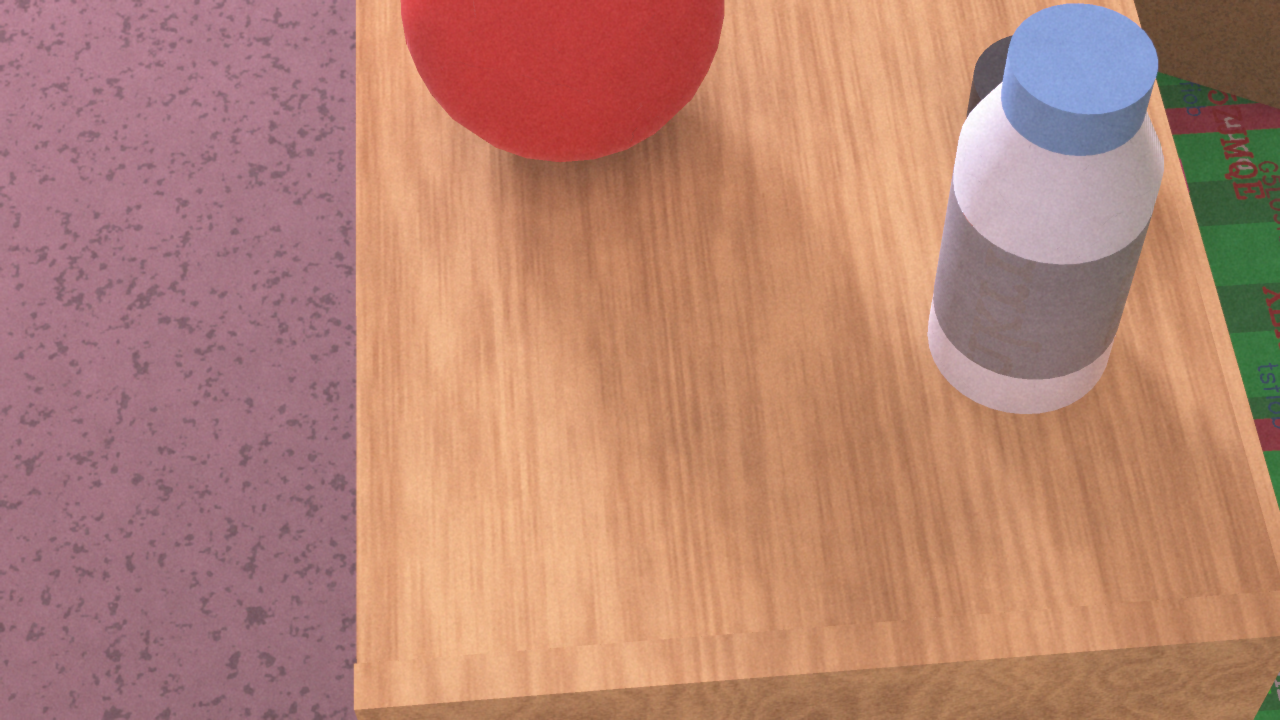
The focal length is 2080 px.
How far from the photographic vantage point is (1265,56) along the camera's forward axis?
0.874 m

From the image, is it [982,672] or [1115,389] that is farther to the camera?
[1115,389]

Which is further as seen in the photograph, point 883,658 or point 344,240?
point 344,240

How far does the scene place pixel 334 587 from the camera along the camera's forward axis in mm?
1546

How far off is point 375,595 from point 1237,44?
1.786 feet

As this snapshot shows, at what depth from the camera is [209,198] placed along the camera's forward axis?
1754 millimetres

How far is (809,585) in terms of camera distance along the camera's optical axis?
1.536ft

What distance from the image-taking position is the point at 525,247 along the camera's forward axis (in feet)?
1.715

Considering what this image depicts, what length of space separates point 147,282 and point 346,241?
16.5cm

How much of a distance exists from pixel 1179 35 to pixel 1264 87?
0.141 feet

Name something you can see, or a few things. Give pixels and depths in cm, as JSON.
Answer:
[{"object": "bottle", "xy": [1048, 213], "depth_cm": 43.2}]

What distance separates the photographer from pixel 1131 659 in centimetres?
46.2

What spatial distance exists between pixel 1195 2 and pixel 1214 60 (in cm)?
3.3

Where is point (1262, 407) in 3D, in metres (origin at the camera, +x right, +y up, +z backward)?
(0.243, -0.019, -0.812)

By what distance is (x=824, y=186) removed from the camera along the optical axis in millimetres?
532

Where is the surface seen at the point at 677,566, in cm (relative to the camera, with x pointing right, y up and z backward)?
(0.9, -4.7, -47.2)

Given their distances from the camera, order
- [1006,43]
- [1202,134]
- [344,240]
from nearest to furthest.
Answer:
[1006,43] → [1202,134] → [344,240]

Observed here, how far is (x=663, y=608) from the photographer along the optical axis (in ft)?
1.528
